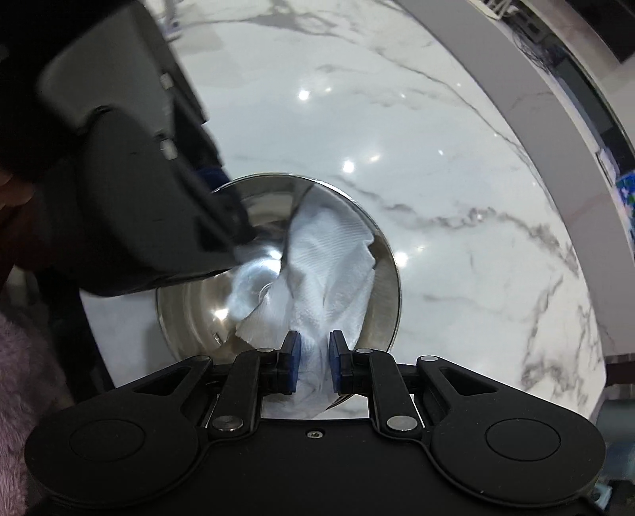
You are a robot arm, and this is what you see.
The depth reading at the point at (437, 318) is 0.35 m.
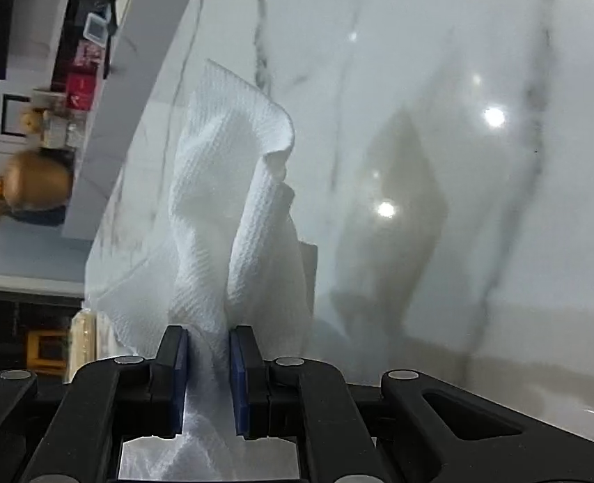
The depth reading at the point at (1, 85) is 1.82 m.
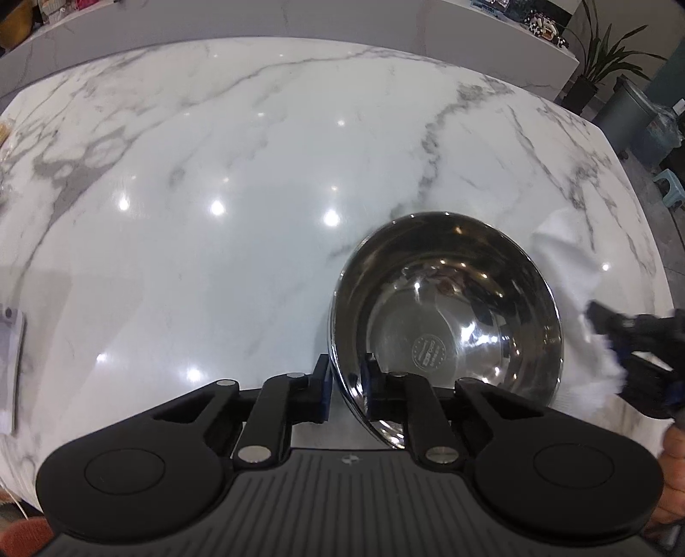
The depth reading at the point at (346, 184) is 0.24 m.
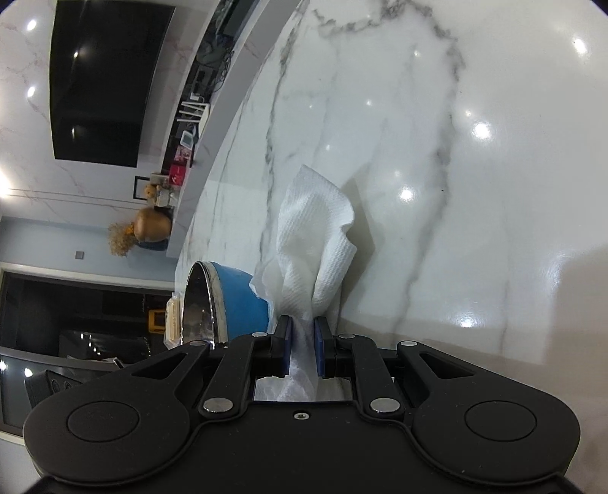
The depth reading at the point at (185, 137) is 1.61 m.
